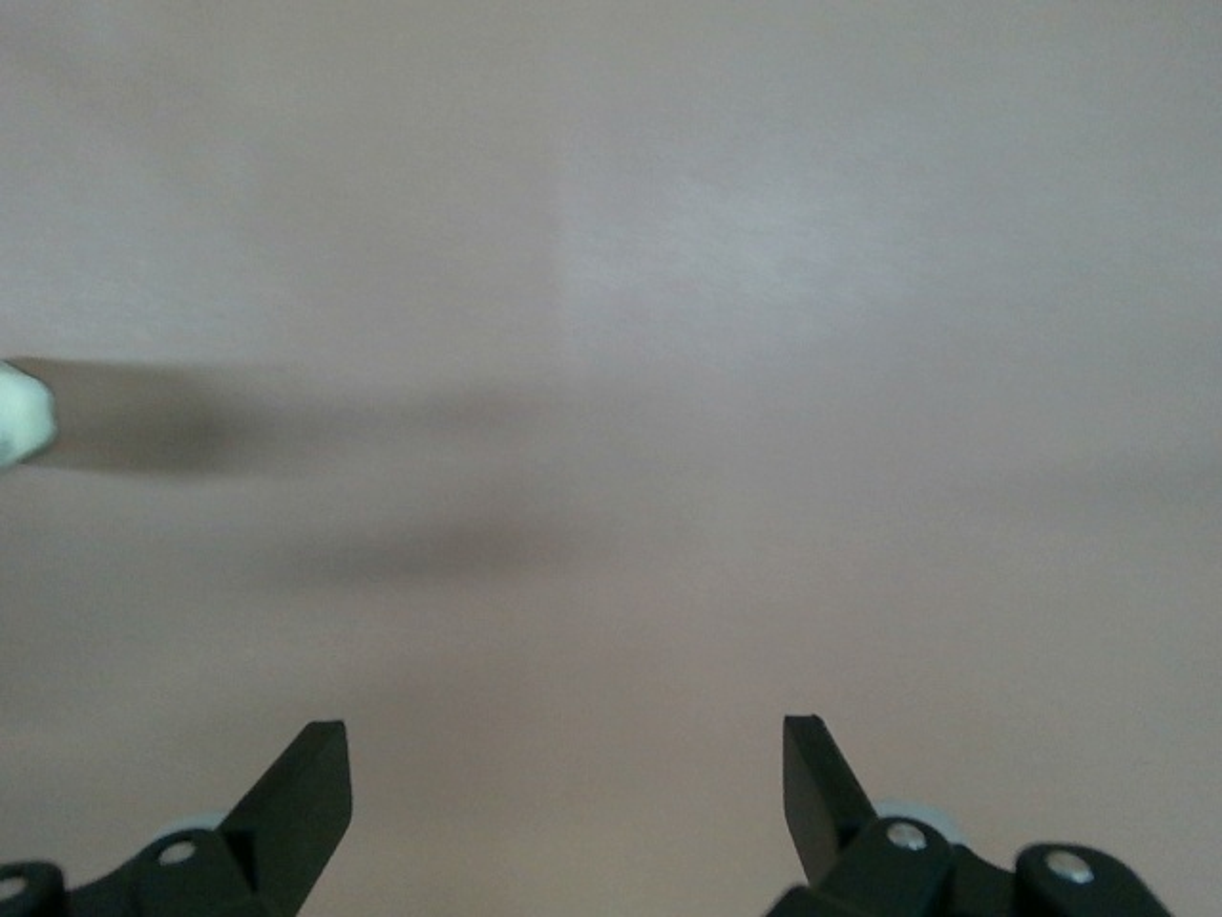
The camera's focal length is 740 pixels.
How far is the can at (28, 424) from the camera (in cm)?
52.0
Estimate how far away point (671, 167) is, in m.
0.482
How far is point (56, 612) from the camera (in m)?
0.538
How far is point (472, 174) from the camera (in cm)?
48.2
